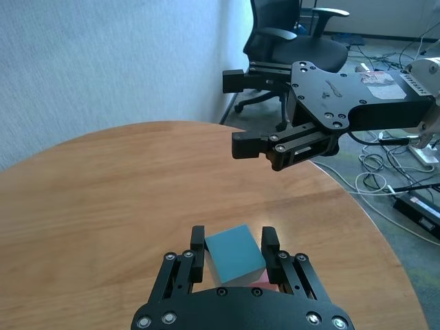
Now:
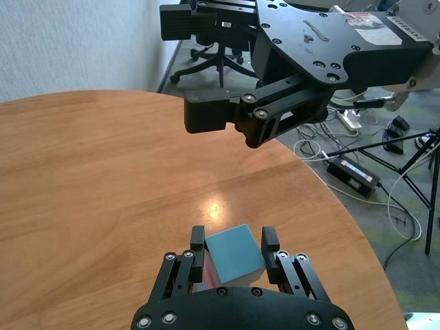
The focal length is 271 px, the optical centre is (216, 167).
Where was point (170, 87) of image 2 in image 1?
[233, 116]
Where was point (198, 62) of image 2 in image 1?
[261, 93]
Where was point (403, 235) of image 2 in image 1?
out of view
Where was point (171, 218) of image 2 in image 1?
[222, 228]
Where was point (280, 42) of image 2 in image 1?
[303, 98]
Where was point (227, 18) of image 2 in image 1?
[270, 78]
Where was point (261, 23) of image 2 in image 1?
[292, 83]
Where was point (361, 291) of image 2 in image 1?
[390, 315]
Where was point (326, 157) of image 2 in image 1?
[392, 192]
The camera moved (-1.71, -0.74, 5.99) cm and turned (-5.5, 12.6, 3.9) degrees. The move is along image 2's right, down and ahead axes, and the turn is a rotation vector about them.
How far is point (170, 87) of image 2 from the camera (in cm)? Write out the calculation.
In image 1: (233, 116)
Lens distortion: small
With the camera's turn undone = (233, 116) rotated by (5.5, -12.6, -3.9) degrees = (168, 89)
Disparity in x = 168 - 170 = -2 px, too small to triangulate
Depth by eye ~ 175.1 cm
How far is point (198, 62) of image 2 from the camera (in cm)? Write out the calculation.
In image 1: (261, 93)
Lens distortion: small
With the camera's turn undone = (261, 93) rotated by (5.5, -12.6, -3.9) degrees = (195, 64)
Disparity in x = 195 - 198 = -3 px, too small to triangulate
Depth by eye ~ 197.0 cm
